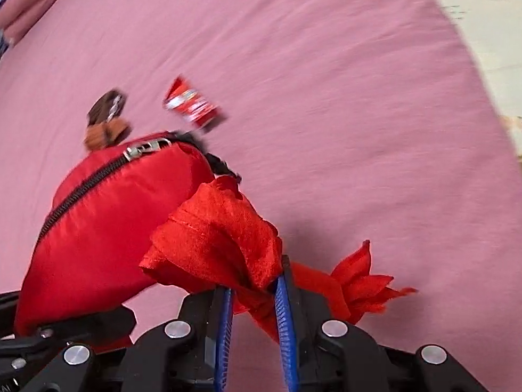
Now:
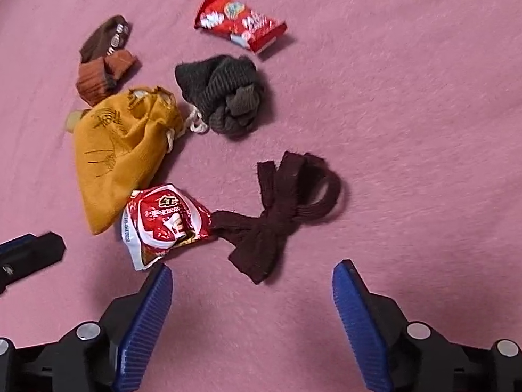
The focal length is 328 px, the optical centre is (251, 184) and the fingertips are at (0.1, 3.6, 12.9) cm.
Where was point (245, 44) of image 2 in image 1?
[193, 121]
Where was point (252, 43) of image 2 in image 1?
[198, 120]
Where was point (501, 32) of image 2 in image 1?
[373, 99]
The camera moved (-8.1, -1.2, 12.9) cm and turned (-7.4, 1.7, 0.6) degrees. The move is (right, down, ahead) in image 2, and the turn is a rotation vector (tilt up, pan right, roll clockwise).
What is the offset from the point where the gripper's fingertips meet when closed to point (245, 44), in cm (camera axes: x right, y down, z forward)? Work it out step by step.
Same point in image 1: (193, 121)
Lens distortion: small
Corrected for the turn = (193, 121) rotated by (7.4, -1.7, -0.6) degrees = (180, 76)
Shift in x = 180 - 245 = -65 px
Pixels from centre = 180 - 251 = -71 px
Depth = (focal length * move right - pixels from centre * move ahead) / shift = (328 * (-8.1) - (-71) * 12.9) / (-65) = (-2656.8 - (-915.9)) / (-65) = -1740.9 / (-65) = 26.8 cm
Right of the camera ~ -0.6 cm
Down from the camera ~ -12.2 cm
From the fingertips = (right, down, depth) - fingertips = (-0.6, -12.2, 26.8) - (0.1, 3.6, 12.9) = (-0.7, -15.8, 13.9) cm
Between the fingers? no
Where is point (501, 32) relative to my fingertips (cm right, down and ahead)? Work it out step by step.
Same point in image 1: (373, 99)
Lens distortion: too large to triangulate
Depth ~ 18.4 cm
Right of the camera ~ 20.1 cm
Down from the camera ~ -12.2 cm
From the fingertips = (right, down, depth) - fingertips = (20.1, -12.2, 18.4) - (0.1, 3.6, 12.9) = (20.0, -15.8, 5.5) cm
Between the fingers? no
